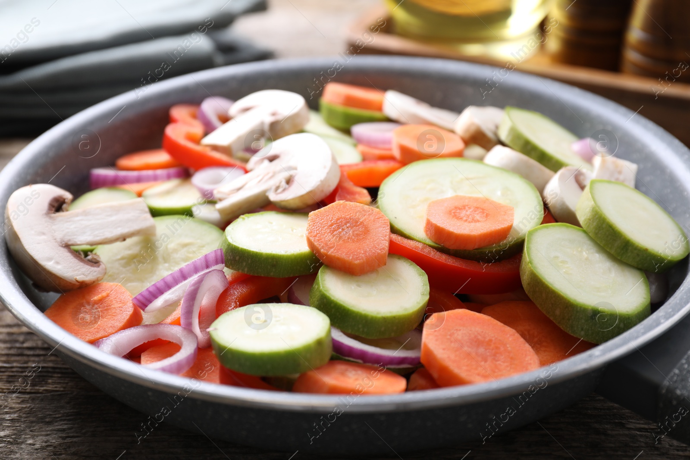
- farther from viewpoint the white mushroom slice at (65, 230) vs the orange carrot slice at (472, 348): The white mushroom slice
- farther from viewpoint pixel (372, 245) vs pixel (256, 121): Pixel (256, 121)
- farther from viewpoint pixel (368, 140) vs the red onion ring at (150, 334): Pixel (368, 140)
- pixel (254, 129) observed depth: 39 centimeters
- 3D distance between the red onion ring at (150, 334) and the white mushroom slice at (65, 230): 6 centimeters
